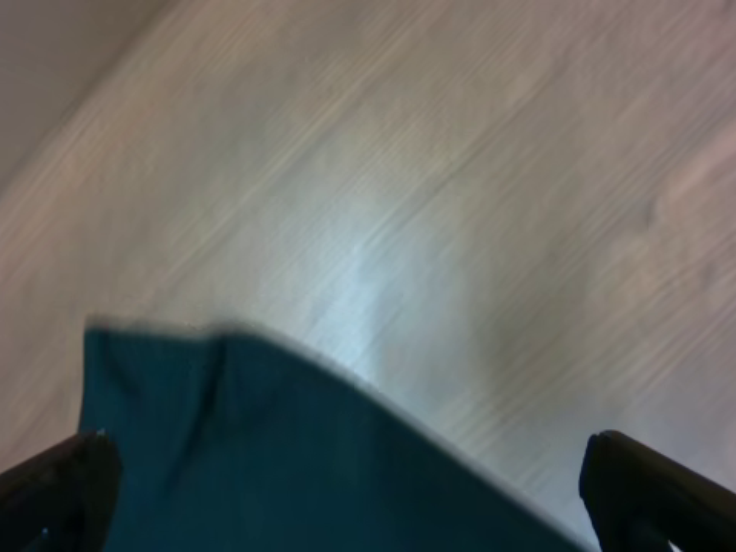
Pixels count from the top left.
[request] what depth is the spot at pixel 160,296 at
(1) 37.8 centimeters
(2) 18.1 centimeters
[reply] 1
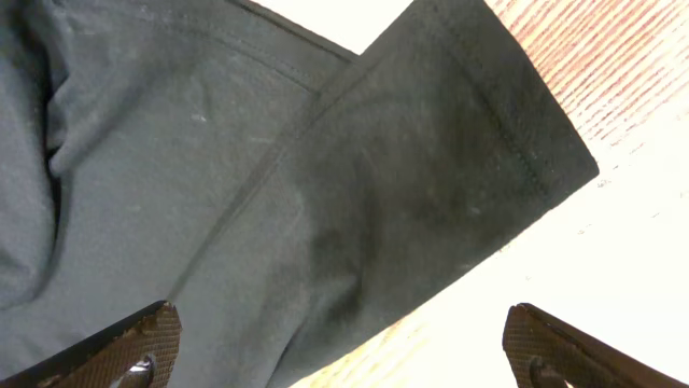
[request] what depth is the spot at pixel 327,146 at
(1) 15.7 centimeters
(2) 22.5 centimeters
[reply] 1
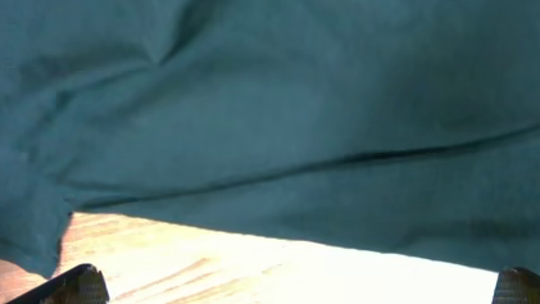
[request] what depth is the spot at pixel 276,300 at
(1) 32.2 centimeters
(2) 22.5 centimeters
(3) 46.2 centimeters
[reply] 1
